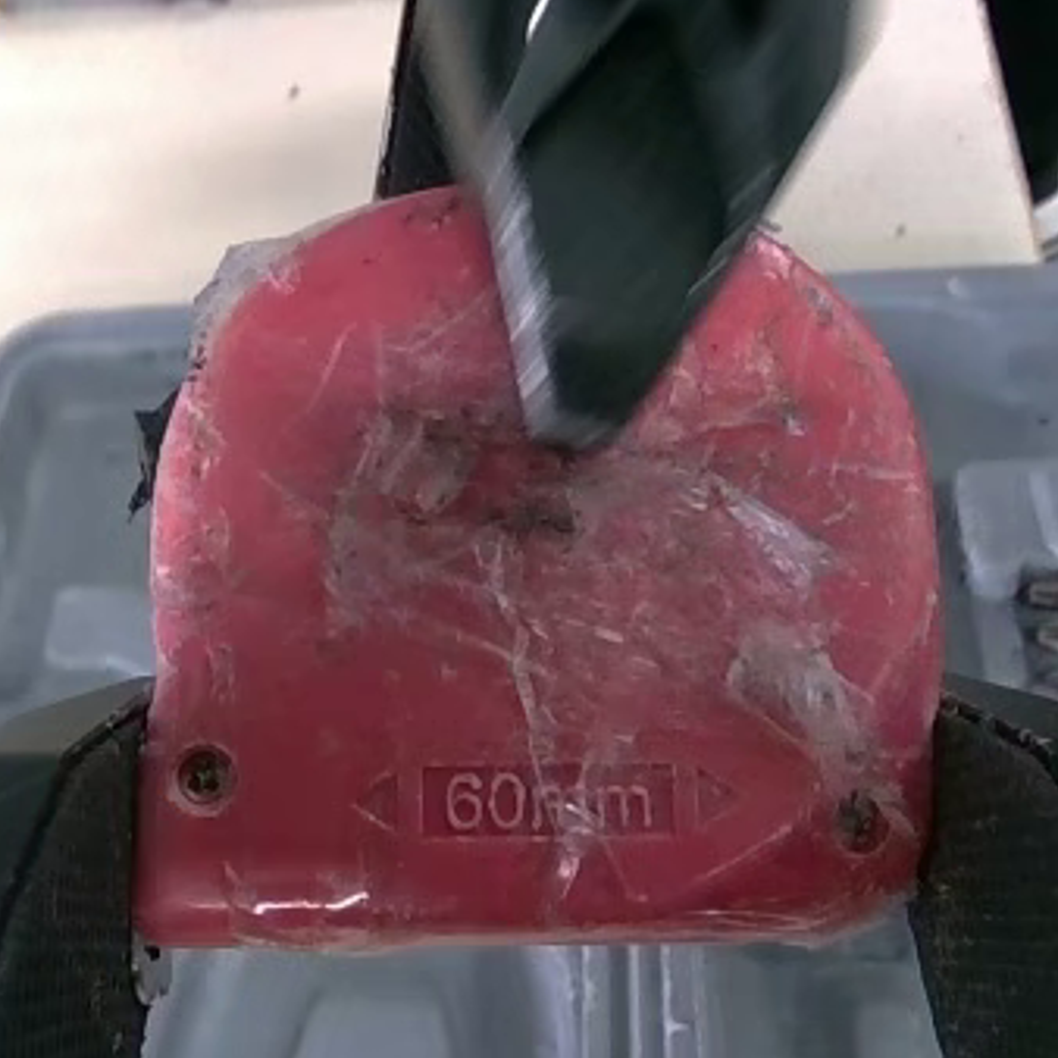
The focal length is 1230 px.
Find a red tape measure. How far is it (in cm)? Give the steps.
Location: (345, 590)
Edges: (151, 568), (937, 568)
Apparent size = 937 - 151 = 786 px
True size ≈ 5.8 cm
Distance = focal length · true size / apparent size = 1230 · 5.8 / 786 = 9.1 cm
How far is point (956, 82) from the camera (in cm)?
27.9
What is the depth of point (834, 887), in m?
0.086
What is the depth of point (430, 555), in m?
0.090
